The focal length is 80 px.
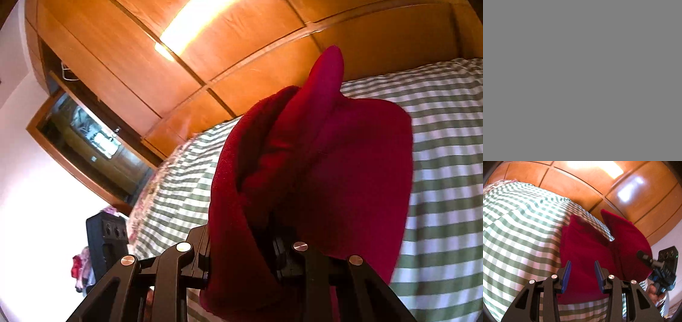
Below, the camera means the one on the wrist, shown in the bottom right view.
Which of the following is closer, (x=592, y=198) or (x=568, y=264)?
(x=568, y=264)

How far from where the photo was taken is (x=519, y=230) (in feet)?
0.481

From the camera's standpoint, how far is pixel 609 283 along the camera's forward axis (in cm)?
6.9

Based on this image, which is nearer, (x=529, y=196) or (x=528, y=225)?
(x=528, y=225)

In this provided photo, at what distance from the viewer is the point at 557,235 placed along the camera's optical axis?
215mm

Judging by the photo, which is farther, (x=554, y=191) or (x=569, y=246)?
(x=554, y=191)

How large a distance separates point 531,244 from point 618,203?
0.556 m

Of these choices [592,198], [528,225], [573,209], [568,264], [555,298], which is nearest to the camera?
[555,298]

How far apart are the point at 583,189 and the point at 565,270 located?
0.465 meters

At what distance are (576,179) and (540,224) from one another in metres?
0.352

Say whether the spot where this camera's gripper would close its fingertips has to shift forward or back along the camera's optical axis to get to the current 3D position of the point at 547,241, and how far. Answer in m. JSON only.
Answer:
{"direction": "forward", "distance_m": 0.056}

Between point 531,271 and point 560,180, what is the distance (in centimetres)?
47.1

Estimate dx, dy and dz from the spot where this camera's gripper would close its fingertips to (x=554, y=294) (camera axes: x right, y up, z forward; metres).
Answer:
(-0.024, -0.010, -0.076)

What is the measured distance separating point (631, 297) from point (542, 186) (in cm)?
57.9

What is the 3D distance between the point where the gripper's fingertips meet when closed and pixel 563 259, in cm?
7.1

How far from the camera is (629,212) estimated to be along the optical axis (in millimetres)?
487

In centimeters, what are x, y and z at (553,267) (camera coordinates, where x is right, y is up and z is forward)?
(-6.5, -5.3, 15.9)

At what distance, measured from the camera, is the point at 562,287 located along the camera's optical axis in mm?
67

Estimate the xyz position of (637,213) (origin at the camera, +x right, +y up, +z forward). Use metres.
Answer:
(0.468, 0.261, 0.477)

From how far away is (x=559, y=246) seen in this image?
0.202 meters

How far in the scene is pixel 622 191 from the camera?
1.177ft

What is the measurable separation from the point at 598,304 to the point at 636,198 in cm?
66.0

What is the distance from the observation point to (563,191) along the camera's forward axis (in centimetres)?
38.0

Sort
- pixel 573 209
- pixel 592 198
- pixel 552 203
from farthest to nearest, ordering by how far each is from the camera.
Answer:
pixel 592 198 → pixel 573 209 → pixel 552 203

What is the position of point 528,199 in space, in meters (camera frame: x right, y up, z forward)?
(-0.196, 0.164, 0.194)

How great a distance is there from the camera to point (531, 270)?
4.99 inches

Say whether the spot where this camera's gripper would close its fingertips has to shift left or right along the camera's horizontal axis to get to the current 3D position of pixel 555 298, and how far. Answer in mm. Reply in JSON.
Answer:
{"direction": "left", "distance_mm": 22}
